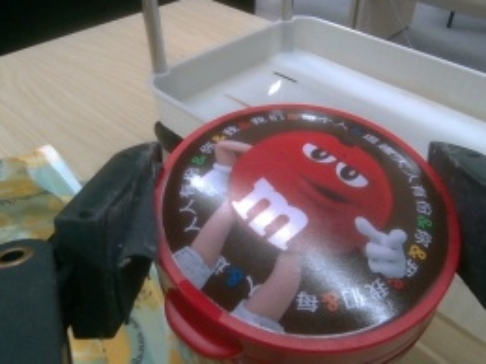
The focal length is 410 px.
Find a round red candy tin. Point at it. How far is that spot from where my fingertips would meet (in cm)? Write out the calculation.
Where the fingertips would meet: at (289, 163), depth ≈ 11.2 cm
Round red candy tin: at (309, 247), depth ≈ 7.8 cm
Forward = object depth − fingertip depth = 7.8 − 11.2 = -3.4 cm
Right of the fingertips ≈ 0.1 cm
Down from the fingertips ≈ 1.4 cm
Total distance = √(forward² + right² + down²) = √((-3.4)² + 0.1² + 1.4²) = 3.7 cm
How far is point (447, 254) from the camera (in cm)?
7.9
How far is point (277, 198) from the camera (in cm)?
8.6
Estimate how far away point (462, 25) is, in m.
2.143
